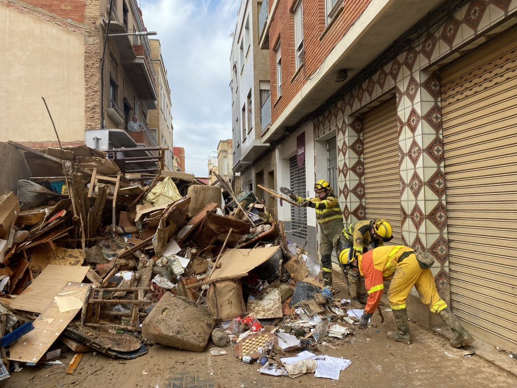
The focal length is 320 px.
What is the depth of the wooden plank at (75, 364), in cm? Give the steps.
Edge pixels: (80, 352), (68, 374)
Actual size ~ 25.3 cm
Apparent size = sqrt((80 - 68)**2 + (374 - 352)**2) = 25 px
Depth = focal length * actual size / apparent size = 320 * 25.3 / 25 = 323.8 cm
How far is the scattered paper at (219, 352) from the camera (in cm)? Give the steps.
Edge pixels: (209, 352), (226, 350)
Actual size ~ 18.4 cm
Apparent size = sqrt((226 - 209)**2 + (352 - 350)**2) = 17 px
Depth = focal length * actual size / apparent size = 320 * 18.4 / 17 = 346.4 cm
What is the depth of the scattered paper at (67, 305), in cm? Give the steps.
Edge pixels: (57, 305), (80, 300)
Actual size ~ 29.3 cm
Apparent size = sqrt((80 - 57)**2 + (305 - 300)**2) = 24 px
Depth = focal length * actual size / apparent size = 320 * 29.3 / 24 = 390.7 cm
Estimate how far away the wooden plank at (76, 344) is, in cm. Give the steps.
Edge pixels: (59, 337), (91, 351)
Actual size ~ 38.0 cm
Apparent size = sqrt((91 - 59)**2 + (351 - 337)**2) = 35 px
Depth = focal length * actual size / apparent size = 320 * 38.0 / 35 = 347.4 cm
